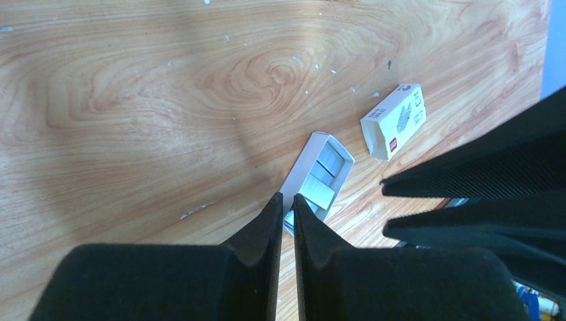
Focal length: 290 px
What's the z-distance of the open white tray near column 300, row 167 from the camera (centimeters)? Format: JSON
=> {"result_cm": 16.0}
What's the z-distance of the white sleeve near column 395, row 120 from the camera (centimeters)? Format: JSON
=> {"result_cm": 19.3}
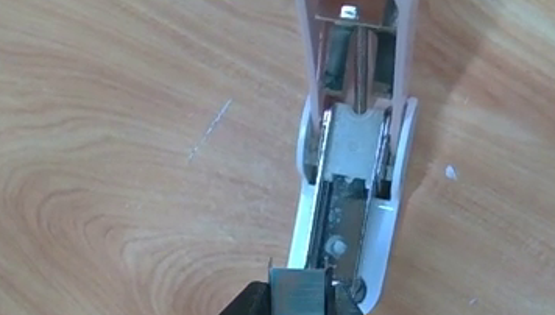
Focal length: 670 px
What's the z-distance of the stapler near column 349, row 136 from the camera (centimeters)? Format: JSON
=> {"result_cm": 17.1}
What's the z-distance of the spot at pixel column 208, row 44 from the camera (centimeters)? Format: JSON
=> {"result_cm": 20.1}
